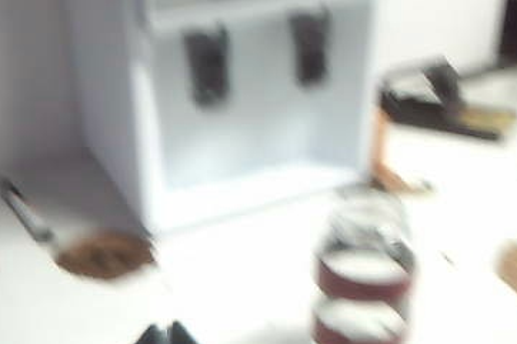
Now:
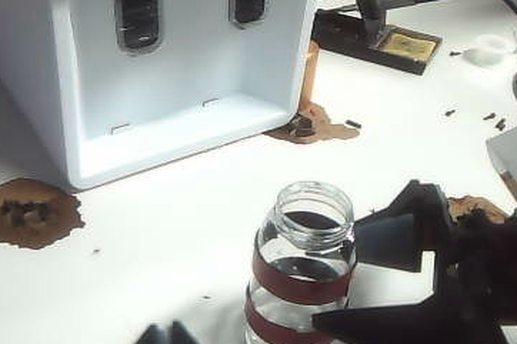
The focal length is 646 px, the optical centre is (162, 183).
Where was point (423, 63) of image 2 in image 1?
[499, 130]
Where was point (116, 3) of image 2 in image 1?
[187, 61]
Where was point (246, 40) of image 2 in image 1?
[313, 105]
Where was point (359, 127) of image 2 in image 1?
[433, 188]
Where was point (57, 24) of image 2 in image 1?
[134, 80]
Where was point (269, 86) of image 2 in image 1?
[337, 146]
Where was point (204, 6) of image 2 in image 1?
[271, 71]
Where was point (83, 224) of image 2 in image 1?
[157, 265]
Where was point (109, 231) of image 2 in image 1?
[180, 271]
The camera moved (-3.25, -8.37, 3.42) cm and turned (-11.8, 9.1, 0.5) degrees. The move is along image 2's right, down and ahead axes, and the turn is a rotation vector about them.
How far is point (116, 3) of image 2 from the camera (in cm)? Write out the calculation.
Match in image 1: (187, 61)
Lens distortion: small
Corrected for the turn = (187, 61) rotated by (11.8, -9.1, -0.5) degrees = (80, -86)
Shift in y = -86 - 3 = -89 px
Pixels from centre = -86 - 183 = -269 px
Depth = (focal length × move down - pixels from centre × move ahead) / shift = (646 × (-8.37) - (-269) × 3.42) / (-89) = (-5407.02 - (-919.98)) / (-89) = -4487.04 / (-89) = 50.4 cm
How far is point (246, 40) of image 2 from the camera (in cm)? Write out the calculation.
Match in image 1: (313, 105)
Lens distortion: small
Corrected for the turn = (313, 105) rotated by (11.8, -9.1, -0.5) degrees = (211, -33)
Shift in y = -33 - 40 = -73 px
Pixels from centre = -33 - 183 = -216 px
Depth = (focal length × move down - pixels from centre × move ahead) / shift = (646 × (-8.37) - (-216) × 3.42) / (-73) = (-5407.02 - (-738.72)) / (-73) = -4668.3 / (-73) = 63.9 cm
